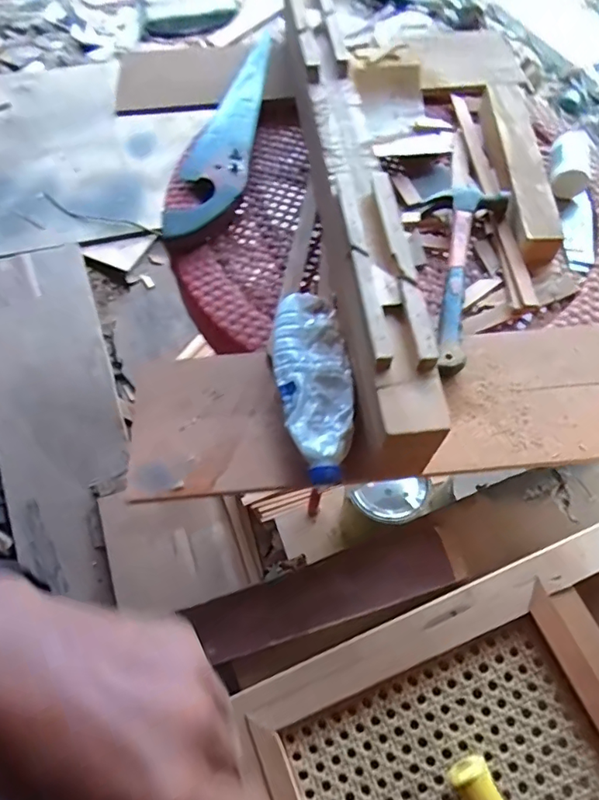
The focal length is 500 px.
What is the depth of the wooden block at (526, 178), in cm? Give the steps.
Opposite edges: (492, 84), (547, 263)
True span ≈ 24.4 cm
Span in the image = √((547 - 492)² + (263 - 84)²) = 187 px
Depth = focal length × true span / span in the image = 500 × 24.4 / 187 = 65.2 cm
